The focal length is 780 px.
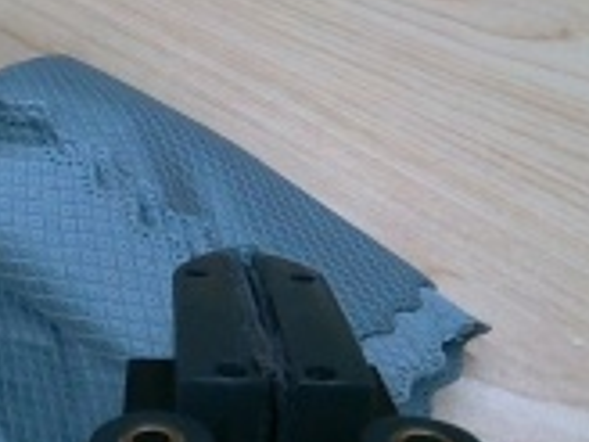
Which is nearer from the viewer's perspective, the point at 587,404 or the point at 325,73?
the point at 587,404

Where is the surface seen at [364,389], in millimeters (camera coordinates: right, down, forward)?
(6, 16, 74)

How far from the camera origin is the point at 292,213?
15.4cm

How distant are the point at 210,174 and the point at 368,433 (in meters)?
0.091

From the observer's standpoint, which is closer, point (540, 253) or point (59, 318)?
point (59, 318)

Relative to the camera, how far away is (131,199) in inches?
5.55

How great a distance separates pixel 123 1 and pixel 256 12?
0.043 m

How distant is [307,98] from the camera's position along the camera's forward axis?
225 millimetres

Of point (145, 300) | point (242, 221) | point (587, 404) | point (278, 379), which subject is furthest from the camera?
point (587, 404)

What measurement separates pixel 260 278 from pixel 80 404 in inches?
3.09

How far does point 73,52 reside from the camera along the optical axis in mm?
236

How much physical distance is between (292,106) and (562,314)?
90 millimetres

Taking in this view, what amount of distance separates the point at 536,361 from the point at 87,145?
10.5cm

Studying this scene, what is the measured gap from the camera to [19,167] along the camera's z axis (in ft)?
0.478

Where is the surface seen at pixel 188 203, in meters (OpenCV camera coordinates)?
(-0.020, -0.003, 0.145)

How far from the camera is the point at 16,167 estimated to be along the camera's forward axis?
14.6 centimetres

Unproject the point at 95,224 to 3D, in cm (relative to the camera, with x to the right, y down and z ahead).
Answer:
(-3.5, 0.1, 13.6)

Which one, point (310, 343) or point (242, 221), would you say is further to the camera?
point (242, 221)

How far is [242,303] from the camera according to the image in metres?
0.092

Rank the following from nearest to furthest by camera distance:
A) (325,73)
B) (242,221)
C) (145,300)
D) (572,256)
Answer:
1. (145,300)
2. (242,221)
3. (572,256)
4. (325,73)

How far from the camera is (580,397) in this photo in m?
0.169

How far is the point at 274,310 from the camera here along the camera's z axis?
8.8 cm

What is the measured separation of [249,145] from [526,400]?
95 millimetres
